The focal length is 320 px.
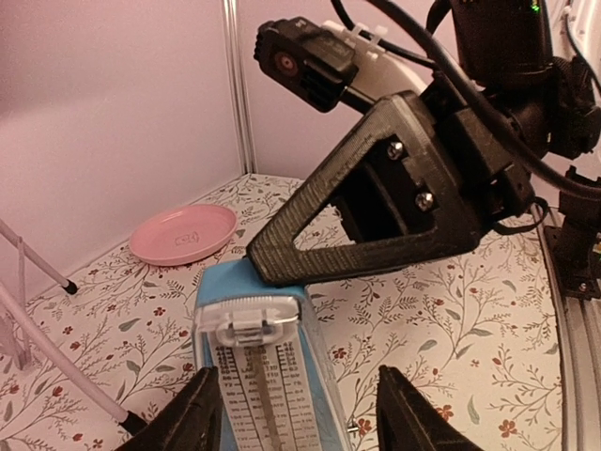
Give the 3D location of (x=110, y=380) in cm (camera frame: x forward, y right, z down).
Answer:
(27.9, -20.4, 17.3)

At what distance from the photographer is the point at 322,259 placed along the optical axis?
105 millimetres

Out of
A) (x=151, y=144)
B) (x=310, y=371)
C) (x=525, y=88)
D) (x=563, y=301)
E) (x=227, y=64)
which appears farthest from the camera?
(x=227, y=64)

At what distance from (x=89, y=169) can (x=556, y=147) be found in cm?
65.1

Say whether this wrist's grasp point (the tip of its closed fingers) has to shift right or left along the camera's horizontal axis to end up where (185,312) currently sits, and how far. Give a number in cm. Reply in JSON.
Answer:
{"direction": "left", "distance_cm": 14.3}

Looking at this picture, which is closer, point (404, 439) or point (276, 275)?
point (404, 439)

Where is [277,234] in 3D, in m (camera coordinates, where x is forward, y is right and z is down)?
(0.105, -0.007, 0.004)

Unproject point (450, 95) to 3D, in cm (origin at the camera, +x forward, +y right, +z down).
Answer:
(10.8, 5.9, -4.9)

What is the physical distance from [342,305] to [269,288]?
28.8 centimetres

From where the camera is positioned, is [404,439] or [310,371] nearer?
[404,439]

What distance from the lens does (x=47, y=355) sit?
18.7 cm

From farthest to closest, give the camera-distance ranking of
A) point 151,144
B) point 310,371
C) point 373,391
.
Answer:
point 151,144, point 373,391, point 310,371

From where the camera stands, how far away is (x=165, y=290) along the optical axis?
423 mm

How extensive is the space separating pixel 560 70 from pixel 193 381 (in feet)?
0.807

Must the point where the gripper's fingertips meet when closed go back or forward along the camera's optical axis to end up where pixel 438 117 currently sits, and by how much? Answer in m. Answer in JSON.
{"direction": "forward", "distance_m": 0.020}

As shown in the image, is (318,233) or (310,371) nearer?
(310,371)

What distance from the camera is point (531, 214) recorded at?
1.719 feet

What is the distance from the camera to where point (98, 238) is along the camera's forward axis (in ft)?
1.753

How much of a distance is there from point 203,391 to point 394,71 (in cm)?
15.4

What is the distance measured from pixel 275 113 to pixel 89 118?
1.505 ft

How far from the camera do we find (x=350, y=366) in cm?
29.1

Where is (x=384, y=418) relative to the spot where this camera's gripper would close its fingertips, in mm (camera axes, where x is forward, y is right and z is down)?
(-7, 28, 11)

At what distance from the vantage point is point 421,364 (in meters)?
0.282

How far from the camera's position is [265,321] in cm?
9.6

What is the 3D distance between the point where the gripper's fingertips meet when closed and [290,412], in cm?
1.7

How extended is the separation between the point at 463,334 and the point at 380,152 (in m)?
0.286

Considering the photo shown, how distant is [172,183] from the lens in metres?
0.679
